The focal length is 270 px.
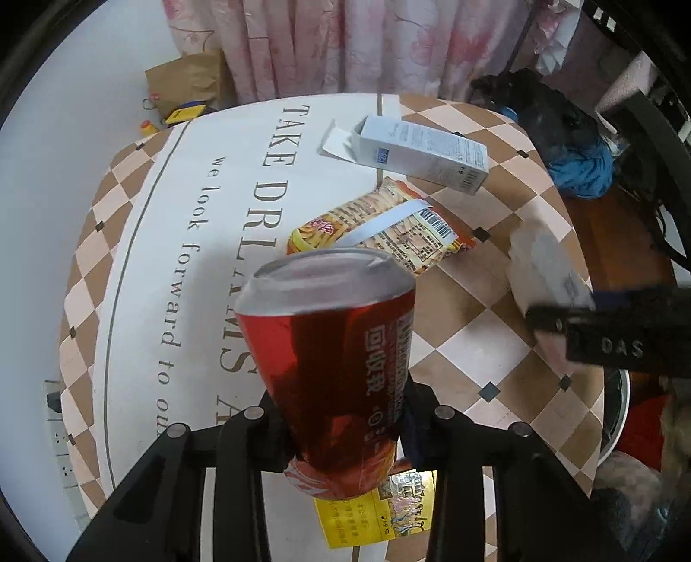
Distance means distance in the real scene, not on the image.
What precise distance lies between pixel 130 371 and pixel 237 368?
10.6 cm

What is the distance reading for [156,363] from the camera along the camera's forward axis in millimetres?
161

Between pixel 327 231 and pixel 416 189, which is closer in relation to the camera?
pixel 327 231

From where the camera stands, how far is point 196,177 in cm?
20.7

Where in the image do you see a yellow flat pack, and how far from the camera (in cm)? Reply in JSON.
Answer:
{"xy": [375, 506], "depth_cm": 12.7}

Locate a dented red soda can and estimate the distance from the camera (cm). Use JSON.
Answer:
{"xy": [341, 359], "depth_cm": 6.1}

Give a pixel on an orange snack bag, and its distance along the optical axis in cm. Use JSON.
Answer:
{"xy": [384, 229], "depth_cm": 16.0}

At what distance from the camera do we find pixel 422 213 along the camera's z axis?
16.7 cm

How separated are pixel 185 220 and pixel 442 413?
23.2 centimetres

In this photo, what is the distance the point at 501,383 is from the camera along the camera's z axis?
15.9cm

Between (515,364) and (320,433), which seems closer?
(320,433)

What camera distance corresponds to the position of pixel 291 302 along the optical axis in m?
0.058

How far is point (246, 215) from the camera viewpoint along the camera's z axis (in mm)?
193

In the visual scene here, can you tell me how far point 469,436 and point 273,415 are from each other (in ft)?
0.204

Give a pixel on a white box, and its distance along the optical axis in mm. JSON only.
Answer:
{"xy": [423, 151], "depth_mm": 171}

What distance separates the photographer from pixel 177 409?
0.500 feet

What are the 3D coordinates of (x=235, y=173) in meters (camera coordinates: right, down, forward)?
(-0.101, -0.108, 0.206)

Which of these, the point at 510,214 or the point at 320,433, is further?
the point at 510,214

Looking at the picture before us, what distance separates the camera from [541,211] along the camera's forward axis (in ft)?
0.655

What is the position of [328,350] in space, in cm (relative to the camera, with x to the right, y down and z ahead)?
(-0.4, 1.3, 5.9)

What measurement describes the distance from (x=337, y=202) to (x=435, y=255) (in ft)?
0.280
